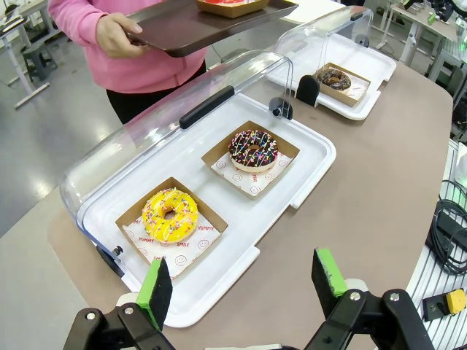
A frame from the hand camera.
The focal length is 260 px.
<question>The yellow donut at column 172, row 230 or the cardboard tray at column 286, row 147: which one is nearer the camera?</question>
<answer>The yellow donut</answer>
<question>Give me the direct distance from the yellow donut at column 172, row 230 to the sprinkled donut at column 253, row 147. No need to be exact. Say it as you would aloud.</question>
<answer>Eight inches</answer>
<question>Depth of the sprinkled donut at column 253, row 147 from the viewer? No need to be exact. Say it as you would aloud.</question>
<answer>Nineteen inches</answer>
